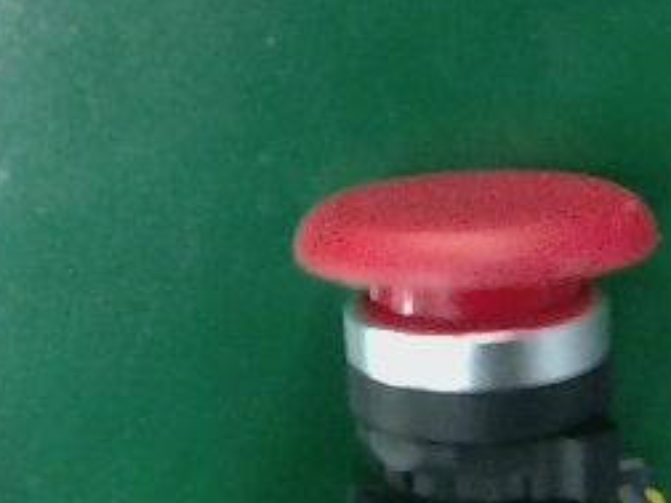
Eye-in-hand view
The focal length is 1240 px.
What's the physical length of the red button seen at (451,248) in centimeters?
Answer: 4.1
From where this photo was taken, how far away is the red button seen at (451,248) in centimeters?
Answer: 13.4
